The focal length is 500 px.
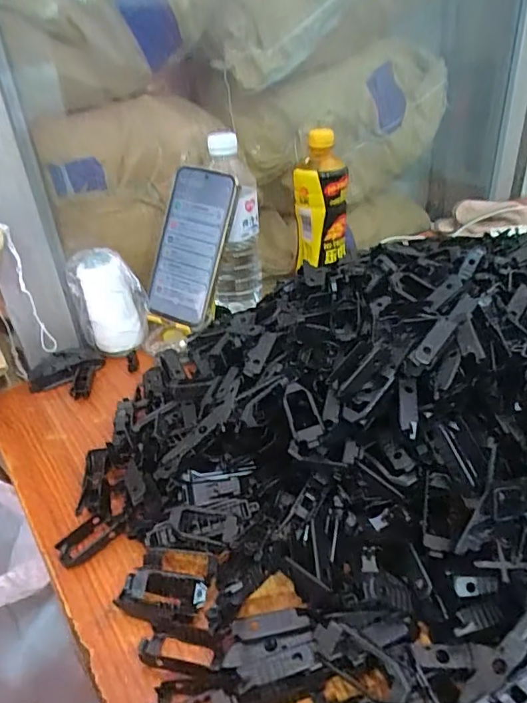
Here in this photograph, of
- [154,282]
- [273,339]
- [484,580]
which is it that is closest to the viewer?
[484,580]

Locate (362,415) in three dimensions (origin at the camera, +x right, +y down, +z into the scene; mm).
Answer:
(67, 43, 335)

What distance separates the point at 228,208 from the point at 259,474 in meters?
0.29

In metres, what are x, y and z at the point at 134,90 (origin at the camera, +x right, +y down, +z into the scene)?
(-0.159, -0.321, 0.613)

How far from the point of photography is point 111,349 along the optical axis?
0.56 meters

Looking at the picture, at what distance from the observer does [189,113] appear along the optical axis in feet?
2.17

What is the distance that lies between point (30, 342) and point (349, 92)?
0.58 meters

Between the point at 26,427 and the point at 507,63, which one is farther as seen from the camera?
the point at 507,63

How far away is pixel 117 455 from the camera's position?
1.389ft

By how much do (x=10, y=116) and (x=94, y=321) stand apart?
0.21 meters

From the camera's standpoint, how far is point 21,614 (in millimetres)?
569

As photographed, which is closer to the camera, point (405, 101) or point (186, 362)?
point (186, 362)

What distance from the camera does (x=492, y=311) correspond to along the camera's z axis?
1.223ft

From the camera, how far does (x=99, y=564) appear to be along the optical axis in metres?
0.35

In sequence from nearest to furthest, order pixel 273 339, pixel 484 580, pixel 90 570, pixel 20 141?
pixel 484 580
pixel 90 570
pixel 273 339
pixel 20 141

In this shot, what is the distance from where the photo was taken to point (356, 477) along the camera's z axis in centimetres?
34.3

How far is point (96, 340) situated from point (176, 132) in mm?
276

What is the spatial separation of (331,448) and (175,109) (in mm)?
518

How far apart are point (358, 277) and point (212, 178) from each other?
0.21m

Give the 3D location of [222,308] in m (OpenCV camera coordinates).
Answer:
(-0.051, -0.054, 0.622)

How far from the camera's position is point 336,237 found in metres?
0.66

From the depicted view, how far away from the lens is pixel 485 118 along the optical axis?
39.89 inches

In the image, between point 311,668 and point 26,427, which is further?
point 26,427
